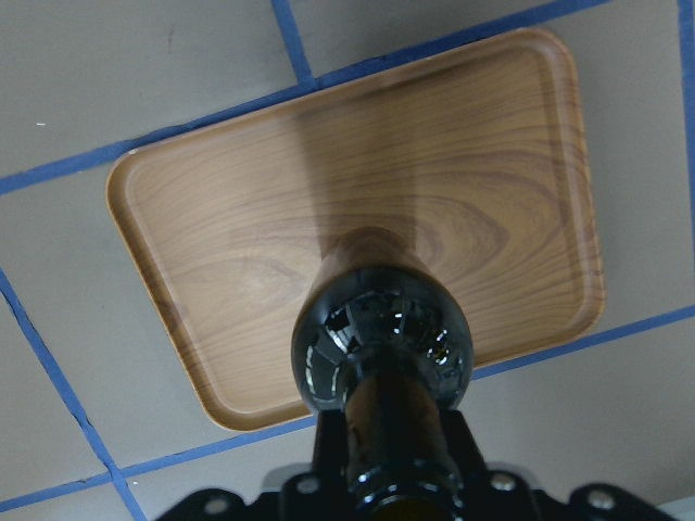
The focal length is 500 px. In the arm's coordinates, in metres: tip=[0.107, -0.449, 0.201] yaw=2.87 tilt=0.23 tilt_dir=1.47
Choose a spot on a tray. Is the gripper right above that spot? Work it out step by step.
Tray: at (452, 151)
Going straight down, the gripper lands at: (355, 248)
Error right in the picture: about 0.065 m
Error up in the picture: about 0.067 m
Picture right, in the arm's axes = (cos(yaw), sin(yaw)) = (cos(2.87), sin(2.87)) = (-0.963, 0.268)
Picture up, in the arm's axes = (-sin(yaw), cos(yaw)) = (-0.268, -0.963)
Move = error right * picture right + error up * picture up = 0.065 * (-0.963, 0.268) + 0.067 * (-0.268, -0.963) = (-0.081, -0.047) m
Goal = tip + move = (0.107, -0.449) + (-0.081, -0.047) = (0.026, -0.496) m
Distance to move = sqrt((-0.081)^2 + (-0.047)^2) = 0.094 m
Lined up (within 0.02 m)? 0.094 >= 0.02, so no
